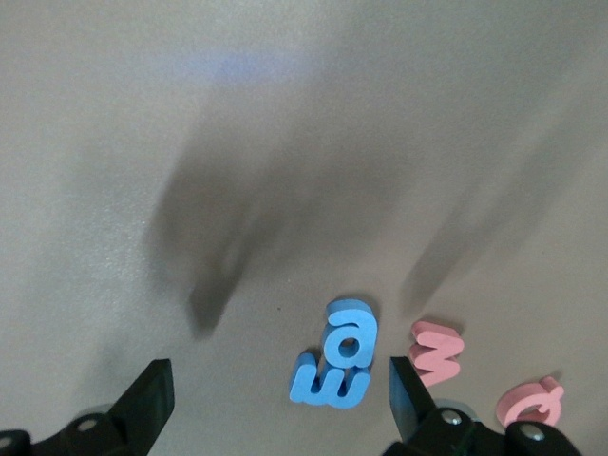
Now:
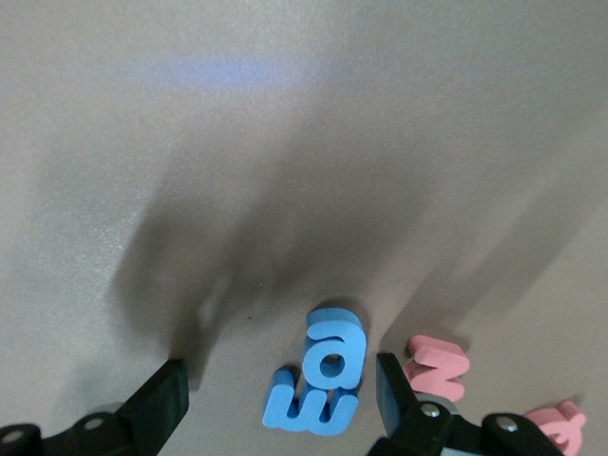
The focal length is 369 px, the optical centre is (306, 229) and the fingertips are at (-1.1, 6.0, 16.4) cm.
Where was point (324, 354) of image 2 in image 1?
[342, 338]
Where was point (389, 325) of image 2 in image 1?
[396, 313]
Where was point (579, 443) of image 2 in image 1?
[558, 412]
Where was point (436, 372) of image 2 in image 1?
[436, 352]
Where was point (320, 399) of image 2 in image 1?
[338, 377]
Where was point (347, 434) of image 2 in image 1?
[360, 407]
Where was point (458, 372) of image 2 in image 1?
[454, 352]
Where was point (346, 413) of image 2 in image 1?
[360, 389]
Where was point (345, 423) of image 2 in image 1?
[359, 397]
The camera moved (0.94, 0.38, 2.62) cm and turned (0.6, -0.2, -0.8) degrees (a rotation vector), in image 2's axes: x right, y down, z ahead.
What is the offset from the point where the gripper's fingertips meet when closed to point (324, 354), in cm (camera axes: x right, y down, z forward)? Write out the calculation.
Same point in image 1: (342, 338)
Lens distortion: small
With the camera's turn undone = (342, 338) rotated by (-0.6, 0.2, 0.8) degrees = (342, 343)
Disparity in x = 342 − 324 = 18 px
Pixels from centre = 342 − 306 = 36 px
Depth = (focal length × move right − pixels from centre × move ahead) ÷ disparity = (369 × 0.94 − 36 × 2.62) ÷ 18 = (346.86 − 94.32) ÷ 18 = 252.54 ÷ 18 = 14.0 cm
Right of the camera = (x − centre x) × depth ÷ focal length = (324 − 306) × 14.0 ÷ 369 = 0.7 cm
Down from the camera = (y − centre y) × depth ÷ focal length = (354 − 229) × 14.0 ÷ 369 = 4.7 cm
Offset = (right, down, depth) − fingertips = (0.7, 4.7, 14.0) − (-1.1, 6.0, 16.4) = (1.8, -1.3, -2.4) cm
Between the fingers? maybe
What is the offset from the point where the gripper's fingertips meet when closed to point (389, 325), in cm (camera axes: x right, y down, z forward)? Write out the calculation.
Same point in image 1: (396, 313)
Lens distortion: small
With the camera's turn undone = (396, 313) rotated by (-0.6, 0.2, 0.8) degrees = (396, 318)
Disparity in x = 396 − 389 = 7 px, too small to triangulate
Depth ≈ 14.6 cm
Right of the camera = (x − centre x) × depth ÷ focal length = (389 − 306) × 14.6 ÷ 369 = 3.3 cm
Down from the camera = (y − centre y) × depth ÷ focal length = (325 − 229) × 14.6 ÷ 369 = 3.8 cm
Offset = (right, down, depth) − fingertips = (3.3, 3.8, 14.6) − (-1.1, 6.0, 16.4) = (4.4, -2.2, -1.8) cm
Between the fingers? no
